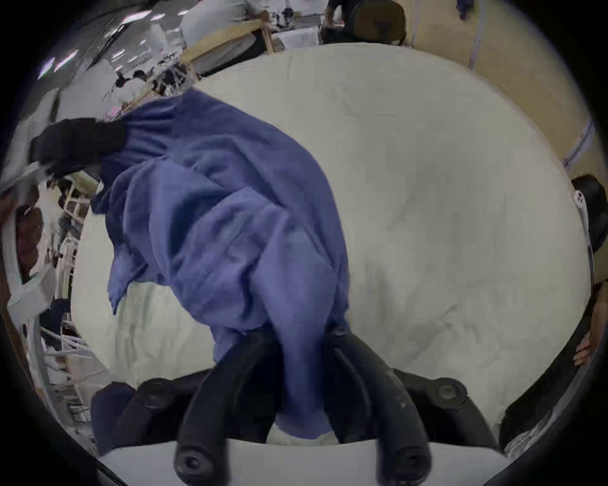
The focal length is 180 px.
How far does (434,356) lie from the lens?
3.82 inches

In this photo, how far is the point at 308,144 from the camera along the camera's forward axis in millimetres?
180

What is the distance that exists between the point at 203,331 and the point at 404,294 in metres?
0.180

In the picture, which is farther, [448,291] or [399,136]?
[399,136]

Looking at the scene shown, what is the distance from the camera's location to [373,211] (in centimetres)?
14.2

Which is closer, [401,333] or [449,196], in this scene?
[401,333]

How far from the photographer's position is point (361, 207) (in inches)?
5.74

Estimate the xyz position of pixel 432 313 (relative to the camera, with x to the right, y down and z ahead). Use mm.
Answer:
(98, 54, 109)

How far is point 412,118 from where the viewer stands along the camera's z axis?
16.5 cm

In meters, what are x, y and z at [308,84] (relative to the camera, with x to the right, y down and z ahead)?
(0.008, -0.273, 0.229)

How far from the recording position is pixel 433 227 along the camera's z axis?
0.127 meters

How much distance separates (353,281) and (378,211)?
0.062 m

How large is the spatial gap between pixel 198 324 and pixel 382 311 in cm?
16.6

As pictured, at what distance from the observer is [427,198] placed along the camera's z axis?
0.442 ft

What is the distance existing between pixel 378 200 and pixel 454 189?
3.37 inches

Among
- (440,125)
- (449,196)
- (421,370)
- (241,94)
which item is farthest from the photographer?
(241,94)

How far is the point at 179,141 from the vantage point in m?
0.134

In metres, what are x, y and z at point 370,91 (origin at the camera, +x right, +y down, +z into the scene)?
(0.100, -0.230, 0.196)

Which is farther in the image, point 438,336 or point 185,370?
point 185,370

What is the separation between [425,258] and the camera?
12.2 centimetres

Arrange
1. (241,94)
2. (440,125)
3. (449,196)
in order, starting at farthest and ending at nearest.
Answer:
(241,94) > (440,125) > (449,196)

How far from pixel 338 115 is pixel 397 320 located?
0.233 meters

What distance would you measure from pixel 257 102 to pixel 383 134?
0.221 meters
